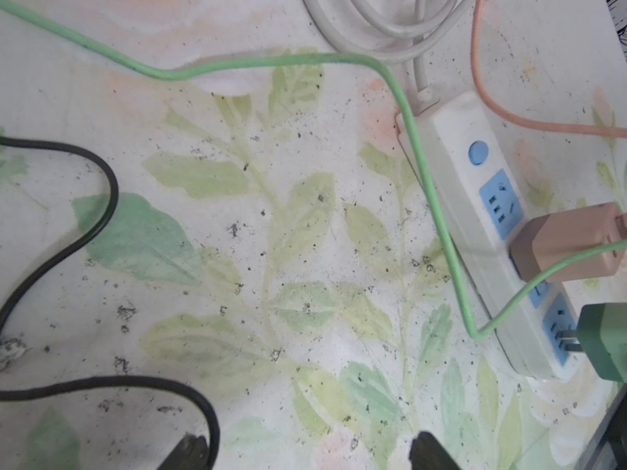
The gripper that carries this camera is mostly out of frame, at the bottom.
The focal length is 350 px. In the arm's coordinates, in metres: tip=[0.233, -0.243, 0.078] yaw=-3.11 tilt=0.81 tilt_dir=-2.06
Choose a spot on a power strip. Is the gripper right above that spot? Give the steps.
Power strip: at (451, 132)
Where the gripper would land: (232, 412)
Offset right in the image ≈ 0.116 m
Offset up in the image ≈ 0.139 m
Image right, in the arm's axes = (cos(yaw), sin(yaw)) = (cos(-3.11), sin(-3.11)) = (-1.000, -0.032)
Image up, in the arm's axes = (-sin(yaw), cos(yaw)) = (0.032, -1.000)
Move = offset right × image right + offset up × image up = 0.116 × (-1.000, -0.032) + 0.139 × (0.032, -1.000) = (-0.112, -0.143) m
Goal = tip + move = (0.233, -0.243) + (-0.112, -0.143) = (0.121, -0.386) m
Distance to move = √((-0.112)² + (-0.143)²) = 0.182 m
Lined up (within 0.02 m)? 0.182 ≥ 0.02, so no
